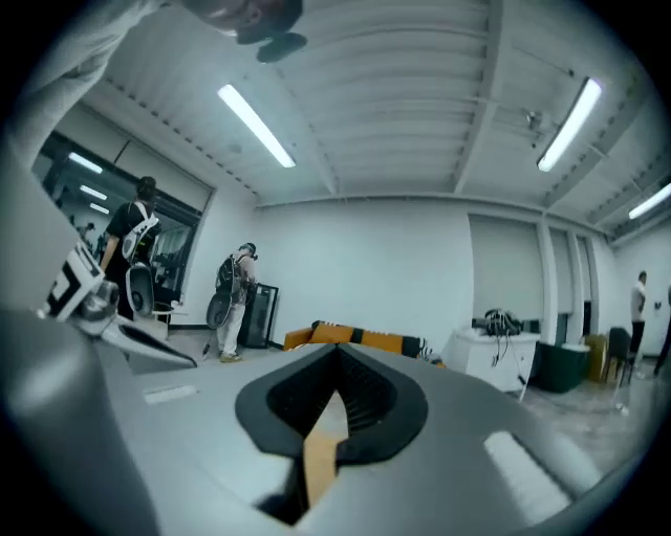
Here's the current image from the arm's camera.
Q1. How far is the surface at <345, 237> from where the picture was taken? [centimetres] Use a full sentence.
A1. The estimated depth of the surface at <345, 237> from the camera is 237.8 centimetres.

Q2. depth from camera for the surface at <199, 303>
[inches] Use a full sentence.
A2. The distance from the camera to the surface at <199, 303> is 84.9 inches.

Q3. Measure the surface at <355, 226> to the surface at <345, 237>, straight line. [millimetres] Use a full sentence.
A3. The straight-line distance between the surface at <355, 226> and the surface at <345, 237> is 228 millimetres.

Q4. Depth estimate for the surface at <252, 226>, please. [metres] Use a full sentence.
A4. Seen from the camera, the surface at <252, 226> lies at a depth of 3.040 metres.

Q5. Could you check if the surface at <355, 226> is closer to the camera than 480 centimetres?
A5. yep

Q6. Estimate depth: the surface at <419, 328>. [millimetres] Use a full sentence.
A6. The distance from the camera to the surface at <419, 328> is 1788 millimetres.

